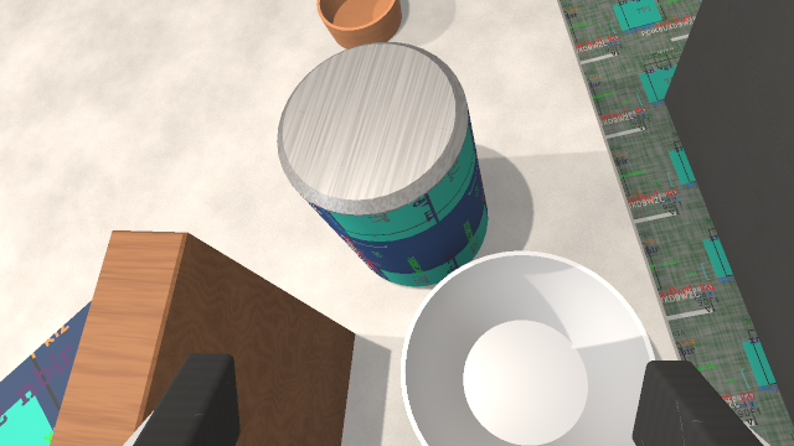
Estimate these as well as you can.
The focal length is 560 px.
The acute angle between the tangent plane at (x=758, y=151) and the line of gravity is 0 deg.
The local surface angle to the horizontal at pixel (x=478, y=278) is 69 deg.
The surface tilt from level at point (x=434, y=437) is 70 deg.
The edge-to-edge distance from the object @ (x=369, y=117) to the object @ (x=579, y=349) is 11 mm.
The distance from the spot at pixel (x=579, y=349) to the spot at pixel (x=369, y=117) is 147 mm.
